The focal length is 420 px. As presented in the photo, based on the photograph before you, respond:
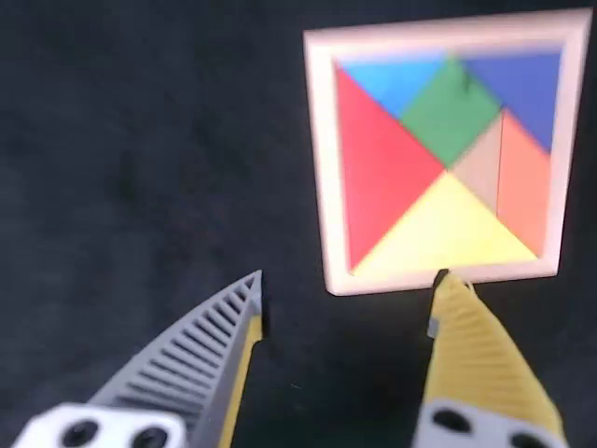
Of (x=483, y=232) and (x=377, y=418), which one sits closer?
(x=483, y=232)

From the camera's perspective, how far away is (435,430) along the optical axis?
71mm

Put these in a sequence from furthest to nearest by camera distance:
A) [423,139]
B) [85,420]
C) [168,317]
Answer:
[168,317], [423,139], [85,420]

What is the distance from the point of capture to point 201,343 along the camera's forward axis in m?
0.096

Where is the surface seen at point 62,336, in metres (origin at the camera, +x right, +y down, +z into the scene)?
(-0.122, 0.064, 0.230)

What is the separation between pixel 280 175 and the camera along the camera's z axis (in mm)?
210

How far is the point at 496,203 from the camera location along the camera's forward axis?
215 millimetres

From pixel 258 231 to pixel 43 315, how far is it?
4.86 inches

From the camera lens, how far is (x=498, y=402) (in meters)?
0.080

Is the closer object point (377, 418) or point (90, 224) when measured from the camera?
point (90, 224)

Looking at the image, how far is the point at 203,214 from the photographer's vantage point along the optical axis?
215 mm

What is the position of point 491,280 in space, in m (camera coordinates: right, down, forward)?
(0.108, 0.033, 0.228)

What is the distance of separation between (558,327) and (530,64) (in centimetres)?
14.4

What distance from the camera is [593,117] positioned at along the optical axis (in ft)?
0.672

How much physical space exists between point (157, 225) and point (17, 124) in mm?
79

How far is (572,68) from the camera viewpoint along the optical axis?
197mm

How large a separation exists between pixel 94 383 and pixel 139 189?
0.116 meters

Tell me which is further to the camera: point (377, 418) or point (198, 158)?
point (377, 418)

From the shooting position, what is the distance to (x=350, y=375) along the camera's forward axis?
24.3cm

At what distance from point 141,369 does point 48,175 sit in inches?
6.14

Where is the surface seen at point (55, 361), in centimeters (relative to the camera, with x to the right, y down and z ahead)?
(-12.8, 7.9, 23.4)

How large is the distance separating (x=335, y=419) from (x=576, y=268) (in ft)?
0.519

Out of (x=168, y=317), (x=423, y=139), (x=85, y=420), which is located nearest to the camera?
(x=85, y=420)
